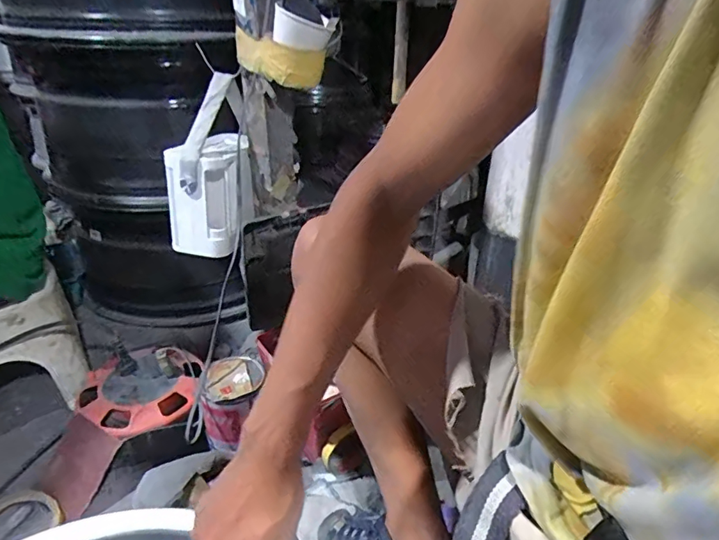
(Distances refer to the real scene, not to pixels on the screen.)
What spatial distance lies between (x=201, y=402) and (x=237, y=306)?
377 millimetres

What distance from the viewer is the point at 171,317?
1054 millimetres

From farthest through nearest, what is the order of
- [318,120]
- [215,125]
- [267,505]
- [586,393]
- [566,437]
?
1. [318,120]
2. [215,125]
3. [267,505]
4. [566,437]
5. [586,393]

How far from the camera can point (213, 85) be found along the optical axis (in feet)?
2.218

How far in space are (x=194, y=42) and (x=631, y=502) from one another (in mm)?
777

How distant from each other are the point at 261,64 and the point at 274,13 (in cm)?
7.3

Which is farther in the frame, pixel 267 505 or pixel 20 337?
pixel 20 337

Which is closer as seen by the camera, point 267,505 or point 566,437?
point 566,437

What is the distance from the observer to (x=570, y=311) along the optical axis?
235 millimetres

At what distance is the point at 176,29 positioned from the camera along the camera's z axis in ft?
2.296

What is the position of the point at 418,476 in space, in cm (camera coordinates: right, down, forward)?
(6.8, 23.6, 54.1)

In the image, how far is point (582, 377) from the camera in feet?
0.806

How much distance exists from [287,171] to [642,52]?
61.5 centimetres

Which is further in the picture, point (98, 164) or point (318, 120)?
point (318, 120)

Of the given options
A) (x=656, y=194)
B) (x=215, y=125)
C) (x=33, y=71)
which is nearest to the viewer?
(x=656, y=194)

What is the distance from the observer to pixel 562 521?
1.003ft

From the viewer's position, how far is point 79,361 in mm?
806

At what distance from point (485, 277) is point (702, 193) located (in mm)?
736

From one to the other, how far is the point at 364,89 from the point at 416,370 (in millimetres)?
1329

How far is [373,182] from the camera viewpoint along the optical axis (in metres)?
0.376

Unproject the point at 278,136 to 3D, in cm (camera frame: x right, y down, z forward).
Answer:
(-12.3, -20.3, 72.2)

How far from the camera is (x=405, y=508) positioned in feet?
1.771

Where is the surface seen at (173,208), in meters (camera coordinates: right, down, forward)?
(-0.271, -0.090, 0.692)
